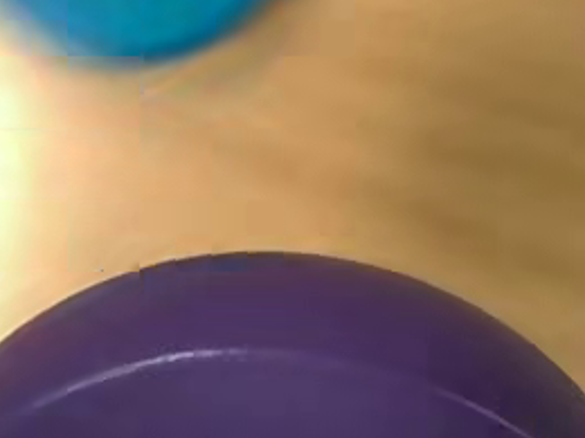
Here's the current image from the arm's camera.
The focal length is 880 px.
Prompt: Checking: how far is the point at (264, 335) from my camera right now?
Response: About 72 millimetres

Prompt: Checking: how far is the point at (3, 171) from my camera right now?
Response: About 191 millimetres

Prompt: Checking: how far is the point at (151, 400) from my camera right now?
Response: About 71 millimetres

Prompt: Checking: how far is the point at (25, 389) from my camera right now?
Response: About 72 millimetres

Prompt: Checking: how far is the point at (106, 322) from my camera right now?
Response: About 75 millimetres

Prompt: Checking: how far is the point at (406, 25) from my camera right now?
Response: About 180 millimetres

